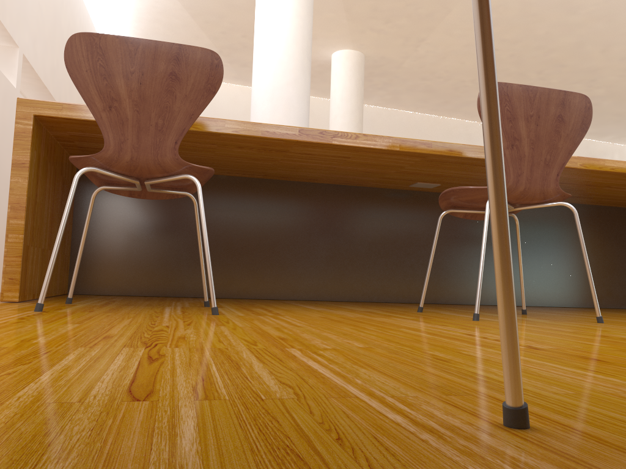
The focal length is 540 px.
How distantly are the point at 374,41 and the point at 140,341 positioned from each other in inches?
252

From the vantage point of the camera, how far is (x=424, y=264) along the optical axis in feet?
8.79

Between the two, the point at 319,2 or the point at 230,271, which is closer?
the point at 230,271

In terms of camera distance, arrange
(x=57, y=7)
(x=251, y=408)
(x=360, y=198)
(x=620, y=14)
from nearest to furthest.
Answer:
(x=251, y=408) < (x=360, y=198) < (x=57, y=7) < (x=620, y=14)

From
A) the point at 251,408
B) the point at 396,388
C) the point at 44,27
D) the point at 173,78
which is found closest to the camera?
the point at 251,408

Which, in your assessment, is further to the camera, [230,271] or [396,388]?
[230,271]

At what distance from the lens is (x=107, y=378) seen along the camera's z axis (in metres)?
0.49

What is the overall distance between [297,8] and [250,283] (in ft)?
7.50

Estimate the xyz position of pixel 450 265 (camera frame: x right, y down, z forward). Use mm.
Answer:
(687, 155, 2713)

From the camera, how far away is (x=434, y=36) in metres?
6.43

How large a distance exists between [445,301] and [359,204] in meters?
0.65

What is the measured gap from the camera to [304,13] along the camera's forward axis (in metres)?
3.87

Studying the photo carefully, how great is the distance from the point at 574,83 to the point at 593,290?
687cm

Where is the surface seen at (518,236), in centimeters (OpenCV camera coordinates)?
(73, 1, 193)

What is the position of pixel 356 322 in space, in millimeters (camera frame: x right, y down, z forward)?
(101, 207, 1270)

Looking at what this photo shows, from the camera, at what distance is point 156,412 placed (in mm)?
376

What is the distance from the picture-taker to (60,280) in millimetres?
2131

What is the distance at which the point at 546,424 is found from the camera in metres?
0.38

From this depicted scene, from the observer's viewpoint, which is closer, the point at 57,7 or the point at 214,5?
the point at 57,7

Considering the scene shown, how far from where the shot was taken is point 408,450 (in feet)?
1.02

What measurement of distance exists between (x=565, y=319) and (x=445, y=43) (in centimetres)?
557

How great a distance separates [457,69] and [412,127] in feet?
5.48

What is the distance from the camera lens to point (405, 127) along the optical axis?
8809 millimetres
